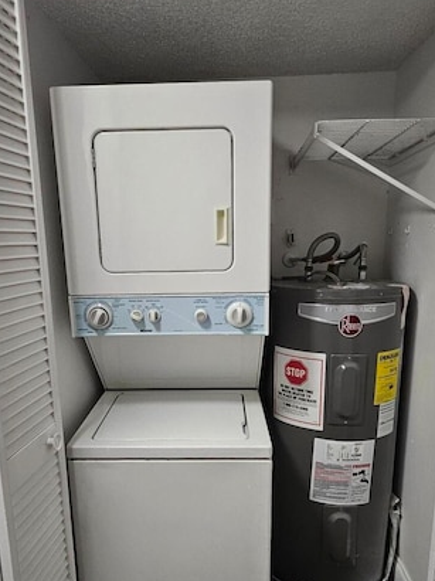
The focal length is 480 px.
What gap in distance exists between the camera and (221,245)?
1.70m

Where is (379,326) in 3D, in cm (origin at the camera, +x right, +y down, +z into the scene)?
(62, 16, 189)

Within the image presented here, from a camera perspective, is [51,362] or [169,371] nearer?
[51,362]

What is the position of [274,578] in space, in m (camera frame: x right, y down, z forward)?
(0.26, 1.35, 2.06)

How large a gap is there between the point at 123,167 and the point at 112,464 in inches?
39.2

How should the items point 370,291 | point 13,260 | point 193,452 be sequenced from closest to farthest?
point 13,260 → point 193,452 → point 370,291

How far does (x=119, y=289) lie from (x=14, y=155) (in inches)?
21.6

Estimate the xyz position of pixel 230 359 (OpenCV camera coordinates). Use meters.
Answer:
(0.05, 0.30, 1.93)

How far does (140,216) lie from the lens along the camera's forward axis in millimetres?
1680

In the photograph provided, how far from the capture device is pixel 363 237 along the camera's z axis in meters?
2.53

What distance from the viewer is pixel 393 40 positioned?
2.12 metres

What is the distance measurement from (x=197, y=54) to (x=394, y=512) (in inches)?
85.8

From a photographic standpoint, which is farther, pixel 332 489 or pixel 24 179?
pixel 332 489

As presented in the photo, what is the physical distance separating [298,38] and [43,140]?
43.1 inches

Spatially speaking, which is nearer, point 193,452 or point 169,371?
point 193,452

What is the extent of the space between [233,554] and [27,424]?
864mm

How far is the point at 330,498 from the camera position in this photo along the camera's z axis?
1.91 m

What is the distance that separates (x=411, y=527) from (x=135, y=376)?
1.33m

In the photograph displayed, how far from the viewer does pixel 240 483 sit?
5.10 feet

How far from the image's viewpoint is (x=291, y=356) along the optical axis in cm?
195

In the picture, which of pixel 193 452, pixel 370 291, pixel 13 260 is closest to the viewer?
pixel 13 260

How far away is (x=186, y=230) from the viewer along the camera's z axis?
169 centimetres

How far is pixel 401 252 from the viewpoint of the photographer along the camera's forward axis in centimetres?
224
